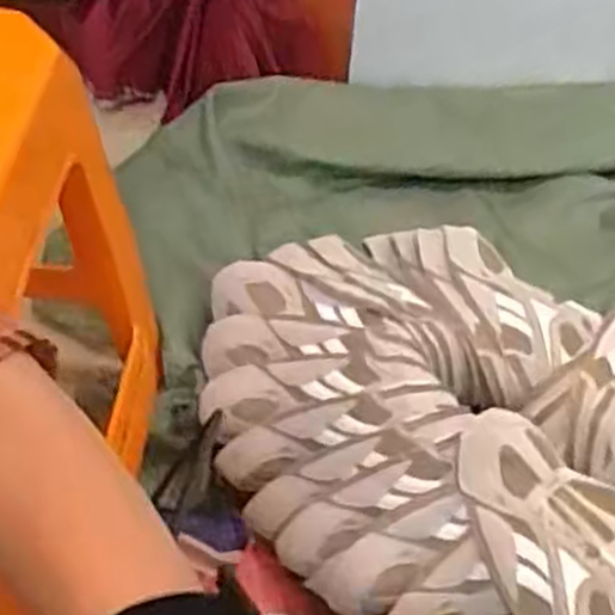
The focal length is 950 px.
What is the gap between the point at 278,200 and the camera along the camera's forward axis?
121.0cm

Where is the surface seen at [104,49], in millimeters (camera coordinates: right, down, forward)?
(-258, -327, 1204)

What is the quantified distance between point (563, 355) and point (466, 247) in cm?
15.6

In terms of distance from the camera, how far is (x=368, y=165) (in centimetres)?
125.2

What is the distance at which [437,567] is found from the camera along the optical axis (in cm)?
80.0

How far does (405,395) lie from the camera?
0.86 m

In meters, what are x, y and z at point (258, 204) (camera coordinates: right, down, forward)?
(-0.062, -0.129, 1.196)

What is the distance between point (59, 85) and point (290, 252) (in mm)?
387

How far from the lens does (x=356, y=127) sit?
1266 millimetres

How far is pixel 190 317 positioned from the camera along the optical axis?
1.05m

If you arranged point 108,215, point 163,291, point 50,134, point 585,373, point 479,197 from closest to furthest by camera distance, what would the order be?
point 50,134 < point 108,215 < point 585,373 < point 163,291 < point 479,197

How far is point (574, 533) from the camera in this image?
75.8 centimetres

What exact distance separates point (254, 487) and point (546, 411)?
0.928 feet

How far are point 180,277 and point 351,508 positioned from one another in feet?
1.15

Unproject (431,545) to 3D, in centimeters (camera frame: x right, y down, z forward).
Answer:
(10.6, 20.3, 80.7)

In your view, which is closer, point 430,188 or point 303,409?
point 303,409

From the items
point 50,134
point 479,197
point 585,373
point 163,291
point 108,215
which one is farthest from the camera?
point 479,197

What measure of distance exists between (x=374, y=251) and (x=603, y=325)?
0.857 feet

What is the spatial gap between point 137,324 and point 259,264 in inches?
6.80

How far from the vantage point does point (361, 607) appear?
828mm

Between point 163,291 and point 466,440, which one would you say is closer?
point 466,440

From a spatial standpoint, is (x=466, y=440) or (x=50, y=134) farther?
(x=466, y=440)

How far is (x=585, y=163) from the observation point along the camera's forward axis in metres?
1.24
